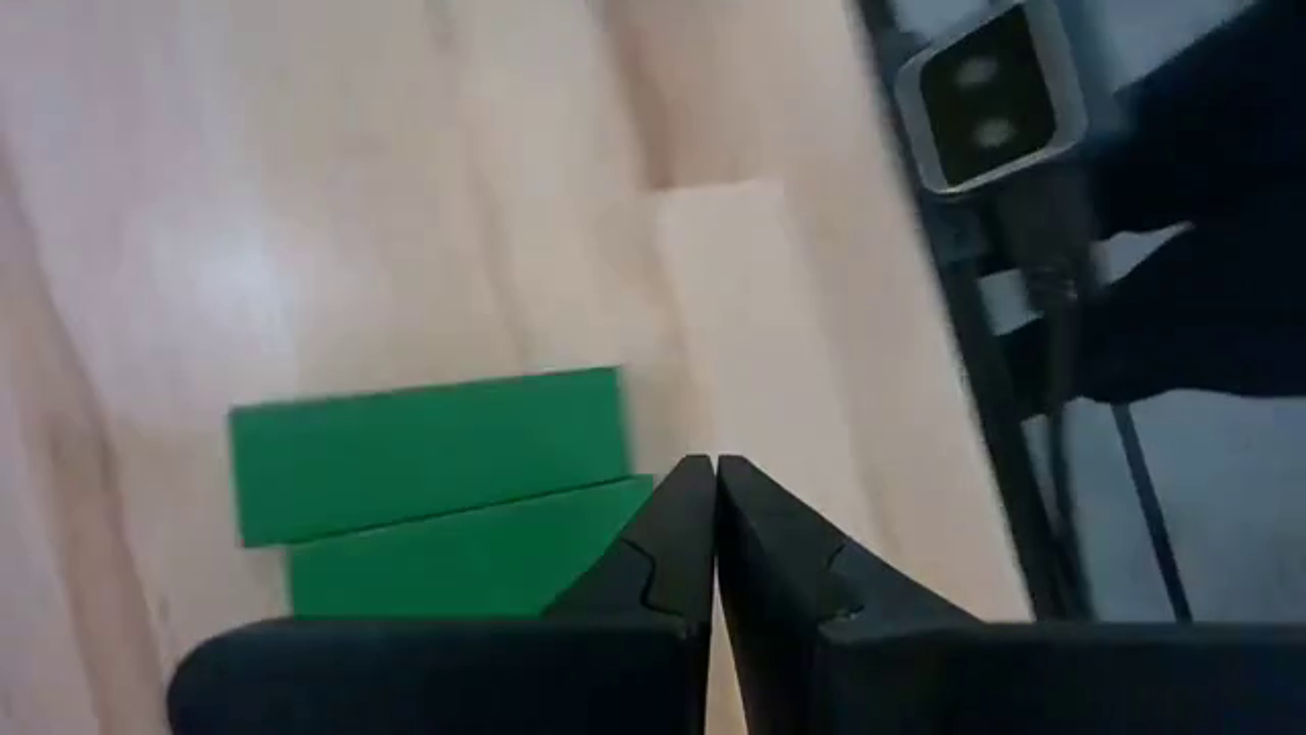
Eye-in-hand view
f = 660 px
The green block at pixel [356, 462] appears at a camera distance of 13 centimeters.
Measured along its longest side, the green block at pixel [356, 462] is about 8 centimeters.
